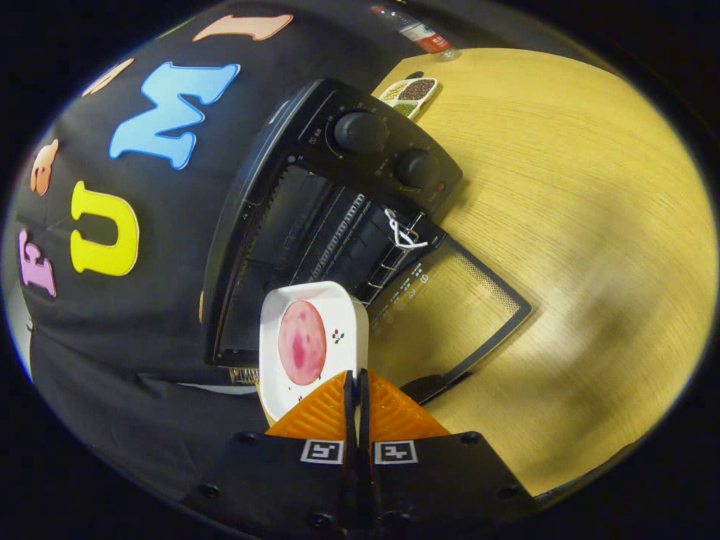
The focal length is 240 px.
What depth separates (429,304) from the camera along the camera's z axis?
237 mm

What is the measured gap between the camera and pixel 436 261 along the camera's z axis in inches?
9.54

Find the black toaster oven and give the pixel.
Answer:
[327,202]

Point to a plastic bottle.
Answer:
(421,31)

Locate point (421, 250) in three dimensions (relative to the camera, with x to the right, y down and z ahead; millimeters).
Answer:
(55, -20, 210)

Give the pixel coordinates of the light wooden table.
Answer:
[589,225]

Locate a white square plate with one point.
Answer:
(342, 311)

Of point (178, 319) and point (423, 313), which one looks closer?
point (423, 313)

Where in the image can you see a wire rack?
(384, 267)

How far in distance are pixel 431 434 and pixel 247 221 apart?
18.3 centimetres

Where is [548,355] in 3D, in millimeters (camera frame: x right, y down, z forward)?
(153, 79, 138)

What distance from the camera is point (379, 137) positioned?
14.3cm

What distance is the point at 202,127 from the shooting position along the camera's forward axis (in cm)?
38.8

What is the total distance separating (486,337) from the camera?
0.183m

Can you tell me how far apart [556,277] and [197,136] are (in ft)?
2.384

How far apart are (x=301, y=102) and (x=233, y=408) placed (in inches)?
37.18

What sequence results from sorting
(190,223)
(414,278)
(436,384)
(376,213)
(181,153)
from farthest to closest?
(190,223), (181,153), (414,278), (376,213), (436,384)

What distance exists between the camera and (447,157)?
0.602 ft

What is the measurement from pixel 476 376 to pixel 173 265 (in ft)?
2.445

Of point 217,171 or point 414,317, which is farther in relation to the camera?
point 217,171

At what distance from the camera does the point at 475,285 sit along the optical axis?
0.673 ft

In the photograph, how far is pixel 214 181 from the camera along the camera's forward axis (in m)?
0.491
